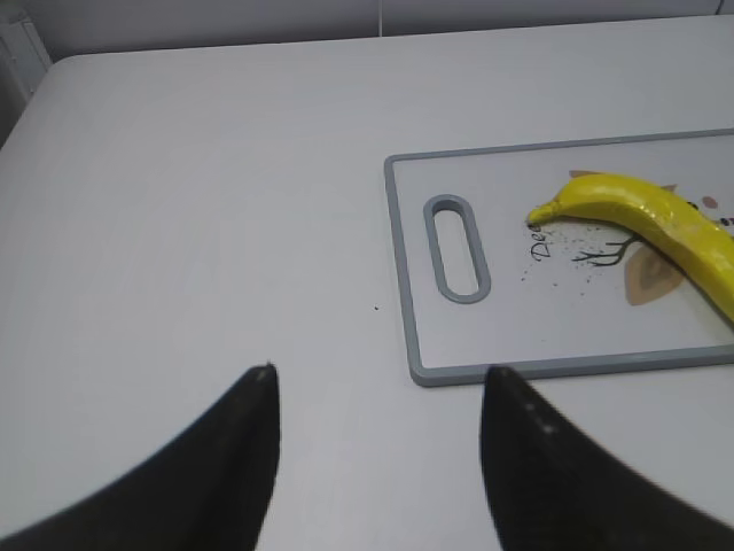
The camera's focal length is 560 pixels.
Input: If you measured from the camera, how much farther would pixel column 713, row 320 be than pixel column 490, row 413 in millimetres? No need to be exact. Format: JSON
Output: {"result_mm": 273}
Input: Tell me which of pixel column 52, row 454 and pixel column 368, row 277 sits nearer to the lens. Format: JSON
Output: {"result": "pixel column 52, row 454"}
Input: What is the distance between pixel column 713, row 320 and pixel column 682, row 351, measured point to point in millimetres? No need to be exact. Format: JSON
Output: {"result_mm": 38}
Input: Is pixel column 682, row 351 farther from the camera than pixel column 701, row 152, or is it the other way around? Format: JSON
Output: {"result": "pixel column 701, row 152"}
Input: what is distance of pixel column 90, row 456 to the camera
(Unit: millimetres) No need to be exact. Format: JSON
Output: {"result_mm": 351}
